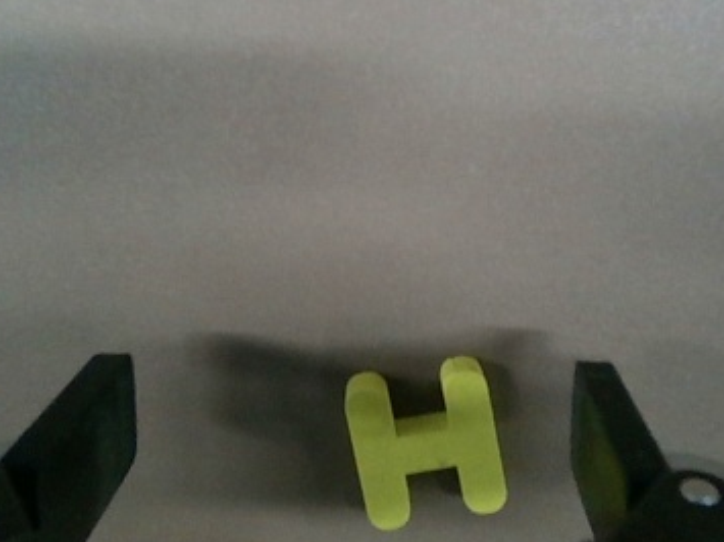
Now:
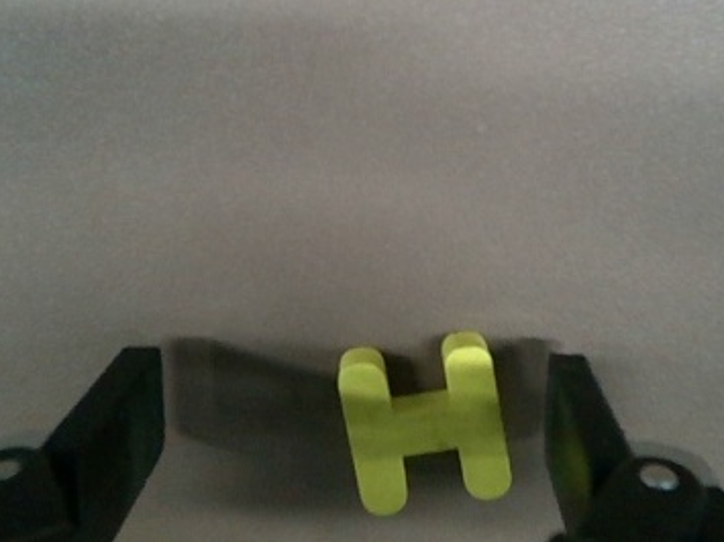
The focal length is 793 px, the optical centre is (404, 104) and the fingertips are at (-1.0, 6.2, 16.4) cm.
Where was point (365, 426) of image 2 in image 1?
[370, 446]
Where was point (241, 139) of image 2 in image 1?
[251, 180]
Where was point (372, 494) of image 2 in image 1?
[376, 509]
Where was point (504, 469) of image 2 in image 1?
[500, 486]
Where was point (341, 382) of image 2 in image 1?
[347, 404]
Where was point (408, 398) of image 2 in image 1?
[410, 420]
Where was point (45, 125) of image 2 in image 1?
[57, 157]
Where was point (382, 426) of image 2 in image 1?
[385, 447]
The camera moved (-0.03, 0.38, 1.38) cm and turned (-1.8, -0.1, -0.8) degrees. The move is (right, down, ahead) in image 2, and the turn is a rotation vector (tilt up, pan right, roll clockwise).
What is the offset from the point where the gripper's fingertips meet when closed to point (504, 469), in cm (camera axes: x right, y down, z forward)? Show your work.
Same point in image 1: (500, 486)
Lens distortion: small
Without the rotation = (500, 486) rotated by (1.8, 0.1, 0.8) degrees = (495, 457)
Disparity in y = 457 - 469 = -12 px
Pixels from centre = 457 - 104 = 353 px
Depth = (focal length * move down - pixels from centre * move ahead) / disparity = (793 * 0.38 - 353 * 1.38) / (-12) = (301.34 - 487.14) / (-12) = -185.8 / (-12) = 15.5 cm
Right of the camera = (x - centre x) * depth / focal length = (504 - 404) * 15.5 / 793 = 2.0 cm
Down from the camera = (y - centre y) * depth / focal length = (469 - 104) * 15.5 / 793 = 7.1 cm
From the fingertips = (right, down, depth) - fingertips = (2.0, 7.1, 15.5) - (-1.0, 6.2, 16.4) = (3.0, 0.9, -0.9) cm
Between the fingers? maybe
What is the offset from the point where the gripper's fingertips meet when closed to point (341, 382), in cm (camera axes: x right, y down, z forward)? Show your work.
Same point in image 1: (347, 404)
Lens distortion: small
Without the rotation = (347, 404) rotated by (1.8, 0.1, 0.8) degrees = (345, 375)
Disparity in y = 375 - 382 = -7 px, too small to triangulate
Depth ~ 14.6 cm
Right of the camera = (x - centre x) * depth / focal length = (341 - 404) * 14.6 / 793 = -1.2 cm
Down from the camera = (y - centre y) * depth / focal length = (382 - 104) * 14.6 / 793 = 5.1 cm
From the fingertips = (right, down, depth) - fingertips = (-1.2, 5.1, 14.6) - (-1.0, 6.2, 16.4) = (-0.2, -1.1, -1.8) cm
Between the fingers? maybe
